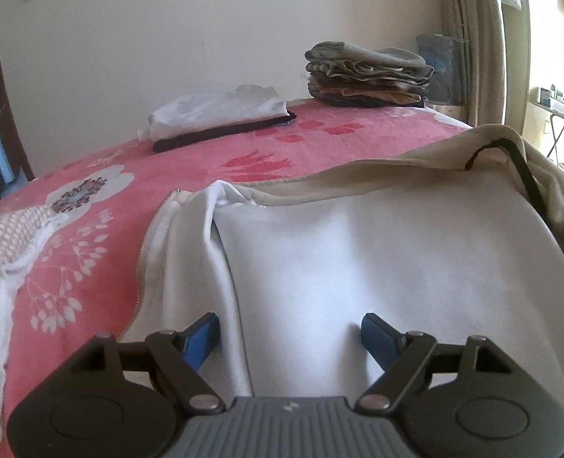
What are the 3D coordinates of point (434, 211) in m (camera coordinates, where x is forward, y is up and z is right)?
(0.216, 0.016, 0.126)

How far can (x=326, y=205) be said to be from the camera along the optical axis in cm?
23.0

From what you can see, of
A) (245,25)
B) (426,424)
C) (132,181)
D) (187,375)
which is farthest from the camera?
(245,25)

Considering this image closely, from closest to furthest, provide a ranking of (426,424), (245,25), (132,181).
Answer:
1. (426,424)
2. (132,181)
3. (245,25)

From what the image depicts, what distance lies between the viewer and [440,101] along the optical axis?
4.316ft

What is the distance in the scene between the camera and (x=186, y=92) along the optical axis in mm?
1287

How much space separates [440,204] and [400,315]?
0.123 m

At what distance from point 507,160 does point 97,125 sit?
1.658m

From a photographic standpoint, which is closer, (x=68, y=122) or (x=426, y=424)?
(x=426, y=424)

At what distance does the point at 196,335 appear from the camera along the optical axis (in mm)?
104

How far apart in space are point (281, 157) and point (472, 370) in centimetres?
38.5

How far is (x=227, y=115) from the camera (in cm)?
54.1

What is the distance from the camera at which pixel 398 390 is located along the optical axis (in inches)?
2.33

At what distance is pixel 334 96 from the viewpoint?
2.014ft

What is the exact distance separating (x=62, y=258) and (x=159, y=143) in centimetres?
32.3

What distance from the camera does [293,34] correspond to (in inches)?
48.01

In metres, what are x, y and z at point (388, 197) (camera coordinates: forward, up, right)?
(0.238, 0.028, 0.092)

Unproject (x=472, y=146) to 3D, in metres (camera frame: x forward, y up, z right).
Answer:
(0.244, 0.090, 0.196)

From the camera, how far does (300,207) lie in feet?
0.753

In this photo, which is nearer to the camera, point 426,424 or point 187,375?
point 426,424

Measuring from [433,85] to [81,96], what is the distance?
6.186 ft

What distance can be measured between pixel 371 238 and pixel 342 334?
85mm

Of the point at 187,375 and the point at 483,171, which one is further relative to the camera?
the point at 483,171
